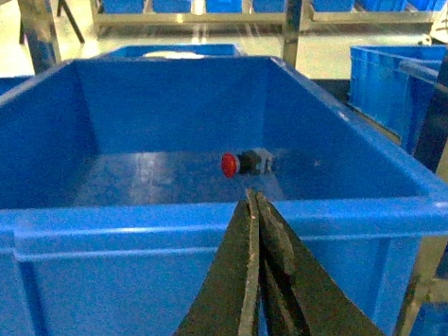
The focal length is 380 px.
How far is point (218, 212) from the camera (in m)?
0.19
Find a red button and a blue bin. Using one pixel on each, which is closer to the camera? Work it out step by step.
Red button: pixel (231, 165), depth: about 58.8 cm
Blue bin: pixel (79, 238), depth: about 18.1 cm
Compare the depths: 18.1 < 58.8
Closer to the camera: blue bin
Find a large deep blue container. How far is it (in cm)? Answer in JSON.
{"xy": [377, 87], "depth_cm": 91.1}
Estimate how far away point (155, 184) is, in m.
0.59
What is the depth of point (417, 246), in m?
0.22
